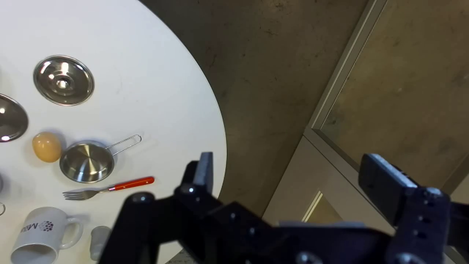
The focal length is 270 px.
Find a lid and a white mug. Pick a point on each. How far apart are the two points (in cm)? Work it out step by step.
Lid: at (64, 83), depth ≈ 46.6 cm
White mug: at (38, 245), depth ≈ 54.7 cm
Difference in the image plane ≈ 33.1 cm
Depth difference = 54.7 - 46.6 = 8.1 cm
Straight-line distance = √(difference in the image plane² + depth difference²) = √(33.1² + 8.1²) = 34.1 cm
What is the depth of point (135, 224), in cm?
9.3
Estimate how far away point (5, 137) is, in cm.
48.5
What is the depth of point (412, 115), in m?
1.601
